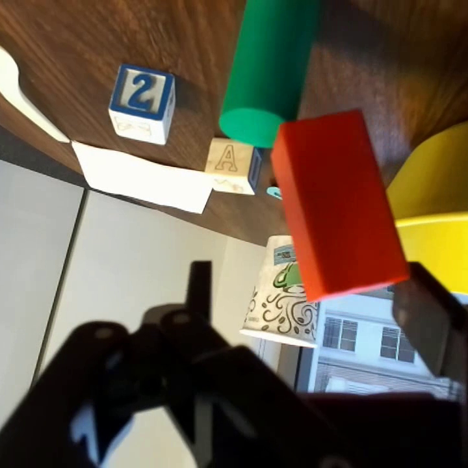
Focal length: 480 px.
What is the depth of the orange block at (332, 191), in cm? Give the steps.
Real span: about 6.0 cm
Edges: (314, 118), (359, 291)
Apparent span = sqrt((359 - 314)^2 + (291 - 118)^2) = 179 px
Depth = focal length * real span / apparent span = 480 * 6.0 / 179 = 16.1 cm
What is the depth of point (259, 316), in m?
0.52
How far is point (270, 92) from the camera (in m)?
0.17
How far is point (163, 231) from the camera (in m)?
1.84
